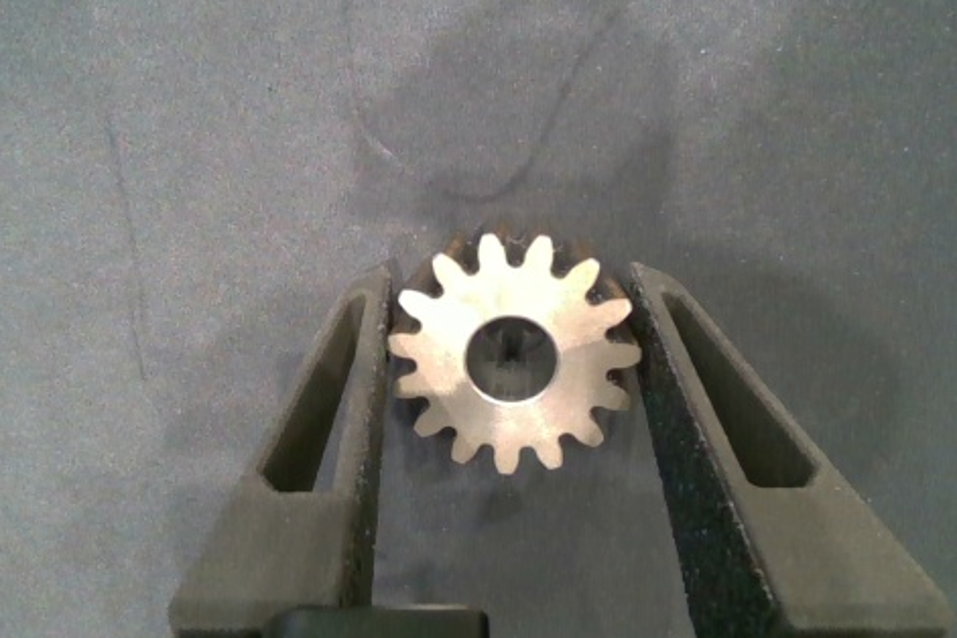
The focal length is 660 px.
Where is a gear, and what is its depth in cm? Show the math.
Position in the image: (511, 350)
Opposite edges: (497, 236), (529, 445)
Apparent span = √((529 - 497)² + (445 - 236)²) = 211 px
Real span ≈ 3.7 cm
Depth = focal length × real span / apparent span = 660 × 3.7 / 211 = 11.6 cm
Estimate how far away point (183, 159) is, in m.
0.130
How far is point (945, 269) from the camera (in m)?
0.119
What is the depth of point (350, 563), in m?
0.069
